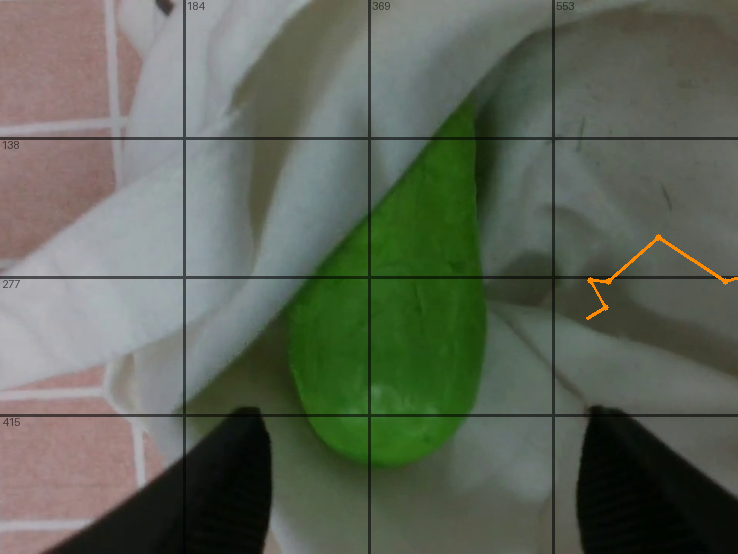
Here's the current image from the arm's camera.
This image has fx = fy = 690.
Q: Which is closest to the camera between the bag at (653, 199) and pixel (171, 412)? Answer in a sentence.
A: That would be pixel (171, 412).
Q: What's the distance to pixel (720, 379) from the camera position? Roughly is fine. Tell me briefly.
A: Close to 18 cm.
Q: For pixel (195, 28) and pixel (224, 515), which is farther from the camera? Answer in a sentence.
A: It would be pixel (195, 28).
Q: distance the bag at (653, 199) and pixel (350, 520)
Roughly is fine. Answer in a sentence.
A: That's roughly 12 cm.
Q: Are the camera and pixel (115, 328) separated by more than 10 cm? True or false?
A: True.
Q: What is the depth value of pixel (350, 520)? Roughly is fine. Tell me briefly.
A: Maybe 15 cm.
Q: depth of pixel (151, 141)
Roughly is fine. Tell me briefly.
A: Depth: 14 cm.
